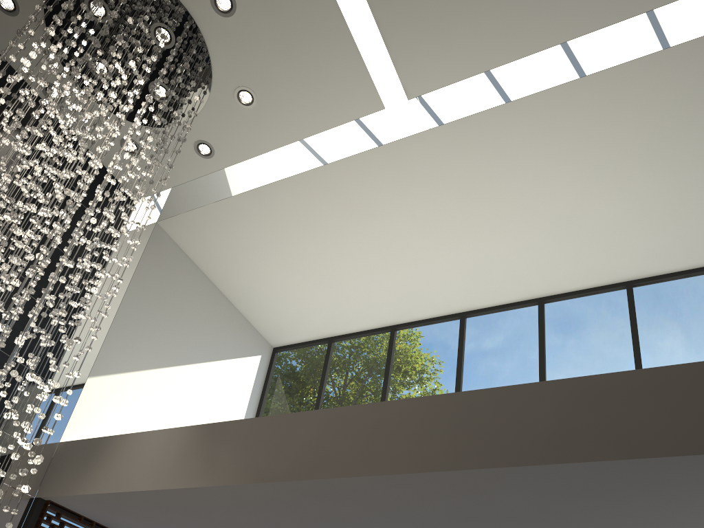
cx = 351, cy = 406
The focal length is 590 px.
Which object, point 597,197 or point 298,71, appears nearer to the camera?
point 298,71

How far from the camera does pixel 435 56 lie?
4.40 metres

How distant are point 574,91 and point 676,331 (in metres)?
2.40

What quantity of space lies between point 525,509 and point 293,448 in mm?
1461

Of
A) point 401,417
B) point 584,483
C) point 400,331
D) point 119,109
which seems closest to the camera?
point 584,483

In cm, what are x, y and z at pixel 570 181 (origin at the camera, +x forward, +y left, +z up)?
(513, -189, 195)

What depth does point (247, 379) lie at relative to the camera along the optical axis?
24.3 feet

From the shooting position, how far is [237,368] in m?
7.24

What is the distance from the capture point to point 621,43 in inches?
163

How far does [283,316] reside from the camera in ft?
24.2

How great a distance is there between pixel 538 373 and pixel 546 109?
7.95ft

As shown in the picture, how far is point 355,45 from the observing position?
4413 millimetres

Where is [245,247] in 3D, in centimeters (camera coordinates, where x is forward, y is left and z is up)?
(643, 116, 172)

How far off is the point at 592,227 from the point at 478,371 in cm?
176

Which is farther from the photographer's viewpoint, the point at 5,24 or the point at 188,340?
the point at 188,340

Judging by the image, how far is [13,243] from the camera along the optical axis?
15.8ft

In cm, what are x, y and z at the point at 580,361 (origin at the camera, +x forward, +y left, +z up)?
(583, -225, 44)

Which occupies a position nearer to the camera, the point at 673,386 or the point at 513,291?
the point at 673,386

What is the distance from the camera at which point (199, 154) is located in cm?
546

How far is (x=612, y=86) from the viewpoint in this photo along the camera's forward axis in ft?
14.4

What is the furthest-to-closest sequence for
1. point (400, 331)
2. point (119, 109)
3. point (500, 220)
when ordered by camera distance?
point (400, 331), point (500, 220), point (119, 109)

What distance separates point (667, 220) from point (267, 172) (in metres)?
3.67

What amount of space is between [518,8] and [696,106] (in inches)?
61.5
